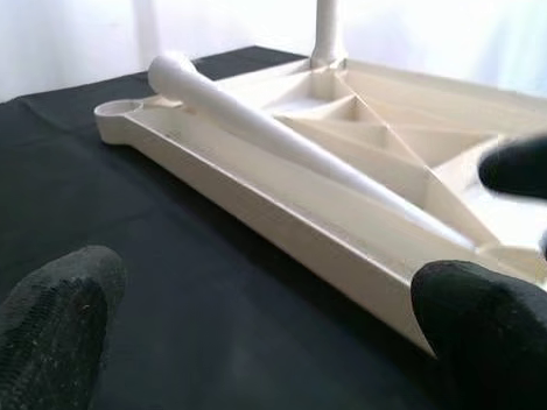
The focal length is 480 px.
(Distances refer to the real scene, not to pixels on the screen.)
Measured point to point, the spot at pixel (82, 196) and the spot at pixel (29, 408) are 0.399 m apart.
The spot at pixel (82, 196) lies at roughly 0.429 m from the camera.
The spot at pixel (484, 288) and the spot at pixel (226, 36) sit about 0.861 m from each other.
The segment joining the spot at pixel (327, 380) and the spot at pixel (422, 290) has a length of 0.171 m.
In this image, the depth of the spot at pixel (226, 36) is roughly 0.870 m.
